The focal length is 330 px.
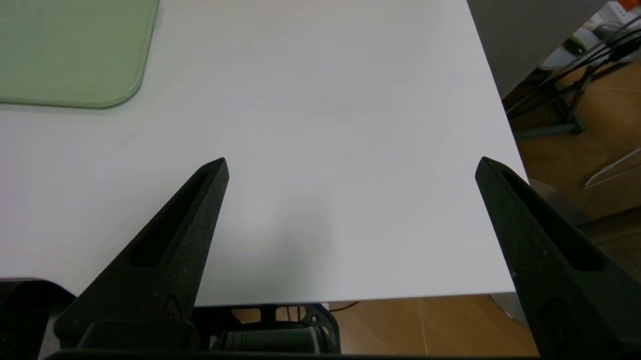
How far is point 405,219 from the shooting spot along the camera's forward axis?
0.996ft

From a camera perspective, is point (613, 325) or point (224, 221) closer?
point (613, 325)

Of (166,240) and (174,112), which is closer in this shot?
(166,240)

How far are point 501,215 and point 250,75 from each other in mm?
297

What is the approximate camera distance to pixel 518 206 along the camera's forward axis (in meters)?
0.09

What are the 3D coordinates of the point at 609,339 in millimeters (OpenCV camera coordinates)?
(54, 29, 60)

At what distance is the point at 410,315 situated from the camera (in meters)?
1.01

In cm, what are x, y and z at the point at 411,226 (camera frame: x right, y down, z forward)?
(8.2, 4.1, 30.2)

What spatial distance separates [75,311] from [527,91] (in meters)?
1.69

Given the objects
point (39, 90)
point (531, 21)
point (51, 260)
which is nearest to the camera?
point (51, 260)

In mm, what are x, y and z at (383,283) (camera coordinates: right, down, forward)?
(52, 86, 276)

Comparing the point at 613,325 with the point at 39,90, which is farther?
the point at 39,90

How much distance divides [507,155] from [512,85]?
664mm

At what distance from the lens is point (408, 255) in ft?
0.95

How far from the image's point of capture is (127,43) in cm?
32.3

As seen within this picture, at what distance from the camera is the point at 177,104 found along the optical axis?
30.8cm

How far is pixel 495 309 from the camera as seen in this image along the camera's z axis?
1069 mm

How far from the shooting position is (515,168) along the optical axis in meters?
0.35

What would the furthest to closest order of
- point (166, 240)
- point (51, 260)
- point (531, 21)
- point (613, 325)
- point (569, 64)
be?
point (569, 64), point (531, 21), point (51, 260), point (166, 240), point (613, 325)

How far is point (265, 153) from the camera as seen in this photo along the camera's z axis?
0.30 meters

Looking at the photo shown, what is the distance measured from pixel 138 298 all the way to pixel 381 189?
26.5 centimetres

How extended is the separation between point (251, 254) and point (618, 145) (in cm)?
188.1

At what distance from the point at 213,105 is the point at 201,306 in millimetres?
184
